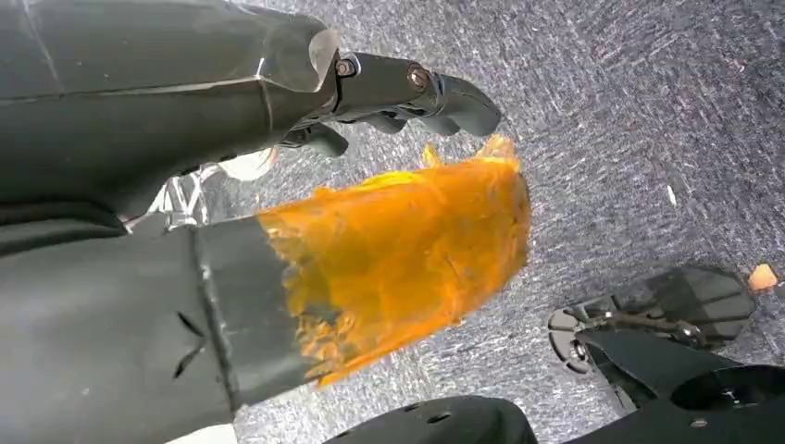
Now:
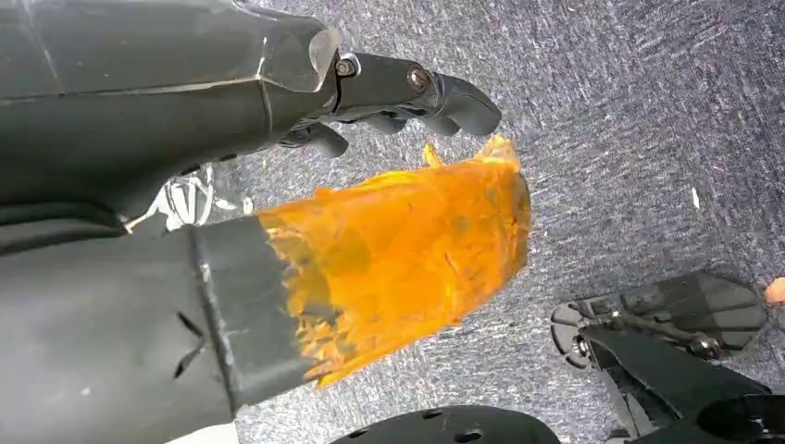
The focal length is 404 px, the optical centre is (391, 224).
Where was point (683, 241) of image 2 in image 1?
[666, 238]
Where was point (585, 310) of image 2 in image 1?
[580, 314]
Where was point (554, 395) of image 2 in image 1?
[559, 404]
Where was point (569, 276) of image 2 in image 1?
[562, 282]
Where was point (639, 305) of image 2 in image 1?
[631, 304]
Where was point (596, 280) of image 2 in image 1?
[588, 284]
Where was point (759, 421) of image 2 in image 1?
[730, 393]
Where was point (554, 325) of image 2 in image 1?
[551, 332]
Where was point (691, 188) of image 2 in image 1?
[666, 186]
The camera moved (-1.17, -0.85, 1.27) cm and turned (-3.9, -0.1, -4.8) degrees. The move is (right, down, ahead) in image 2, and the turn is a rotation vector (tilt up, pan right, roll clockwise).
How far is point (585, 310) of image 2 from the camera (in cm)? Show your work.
In image 1: (580, 314)
Lens distortion: small
Corrected for the turn = (580, 314) rotated by (3.9, 0.1, 4.8) degrees = (571, 301)
Disparity in x = 571 - 585 = -14 px
Pixels from centre = 571 - 391 = 180 px
Depth = (focal length × move right - pixels from centre × move ahead) / disparity = (404 × (-1.17) - 180 × 1.27) / (-14) = (-472.68 - 228.6) / (-14) = -701.28 / (-14) = 50.1 cm
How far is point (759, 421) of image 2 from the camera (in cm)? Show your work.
In image 1: (730, 393)
Lens distortion: small
Corrected for the turn = (730, 393) rotated by (3.9, 0.1, 4.8) degrees = (708, 389)
Disparity in x = 708 - 759 = -51 px
Pixels from centre = 708 - 391 = 317 px
Depth = (focal length × move right - pixels from centre × move ahead) / disparity = (404 × (-1.17) - 317 × 1.27) / (-51) = (-472.68 - 402.59) / (-51) = -875.27 / (-51) = 17.2 cm
